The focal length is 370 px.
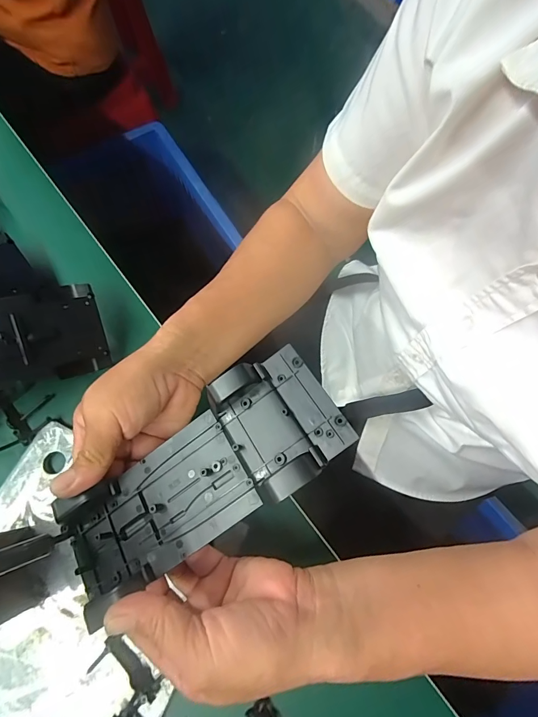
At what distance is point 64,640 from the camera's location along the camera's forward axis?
0.880 feet

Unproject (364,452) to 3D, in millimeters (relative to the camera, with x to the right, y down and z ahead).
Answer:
(126, 125, 484)

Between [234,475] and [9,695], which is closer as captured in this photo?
[234,475]

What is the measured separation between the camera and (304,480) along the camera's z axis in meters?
0.19

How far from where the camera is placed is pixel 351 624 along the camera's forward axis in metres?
0.21

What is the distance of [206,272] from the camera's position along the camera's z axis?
1.19 m

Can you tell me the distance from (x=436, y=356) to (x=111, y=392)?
0.811 ft

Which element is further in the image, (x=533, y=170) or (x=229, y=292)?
(x=229, y=292)

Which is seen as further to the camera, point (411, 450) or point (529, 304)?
point (411, 450)

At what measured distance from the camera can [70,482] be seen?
0.746ft

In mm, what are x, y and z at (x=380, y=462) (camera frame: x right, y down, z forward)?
(144, 134, 471)

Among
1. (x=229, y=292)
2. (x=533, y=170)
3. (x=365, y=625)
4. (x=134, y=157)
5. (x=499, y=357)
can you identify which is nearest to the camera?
(x=533, y=170)

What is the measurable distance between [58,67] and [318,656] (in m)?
1.00

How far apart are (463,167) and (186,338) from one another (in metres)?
0.21

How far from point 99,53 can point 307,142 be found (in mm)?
1242

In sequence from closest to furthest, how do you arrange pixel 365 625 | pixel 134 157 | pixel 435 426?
pixel 365 625 < pixel 435 426 < pixel 134 157

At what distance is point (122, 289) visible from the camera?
365mm

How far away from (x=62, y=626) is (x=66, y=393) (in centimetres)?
18.0

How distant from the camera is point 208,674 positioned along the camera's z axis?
0.586 feet

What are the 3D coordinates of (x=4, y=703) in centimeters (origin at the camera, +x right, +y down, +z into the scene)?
(-18.5, 24.2, 25.6)

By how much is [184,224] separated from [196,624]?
1.05 metres

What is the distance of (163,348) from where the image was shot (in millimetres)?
258

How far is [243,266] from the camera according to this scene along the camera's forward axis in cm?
30.3
